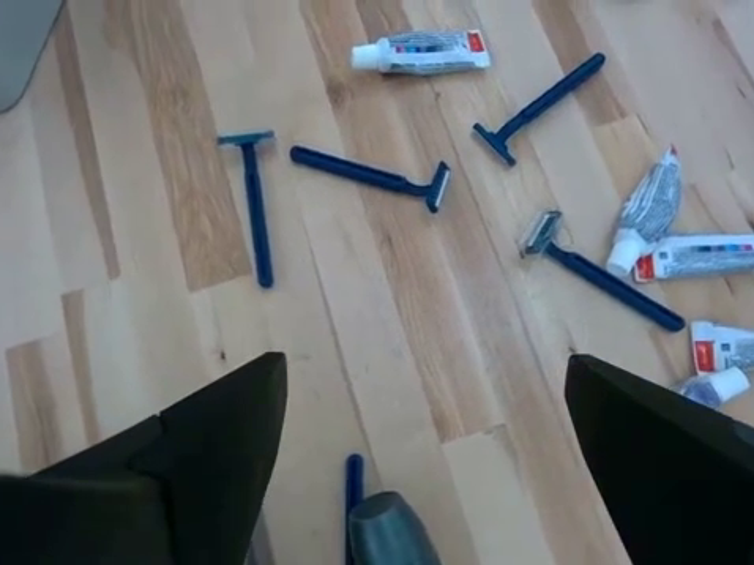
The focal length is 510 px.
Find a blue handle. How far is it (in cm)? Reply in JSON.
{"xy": [587, 70], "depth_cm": 37.7}
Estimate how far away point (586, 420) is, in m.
0.10
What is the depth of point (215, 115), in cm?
38.7
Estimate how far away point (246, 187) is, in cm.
36.7
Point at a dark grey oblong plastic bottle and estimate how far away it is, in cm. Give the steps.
Position in the image: (390, 542)
Opposite edges: (349, 530), (425, 530)
Span in the image = 425 - 349 = 76 px
True span ~ 4.3 cm
Distance = focal length * true span / span in the image = 510 * 4.3 / 76 = 28.9 cm
